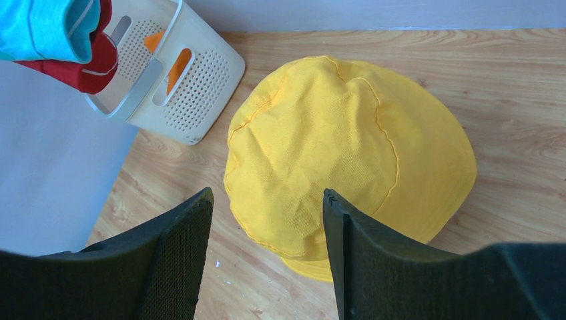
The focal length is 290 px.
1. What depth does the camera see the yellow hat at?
0.178m.
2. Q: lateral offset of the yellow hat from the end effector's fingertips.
Right: 0.047m.
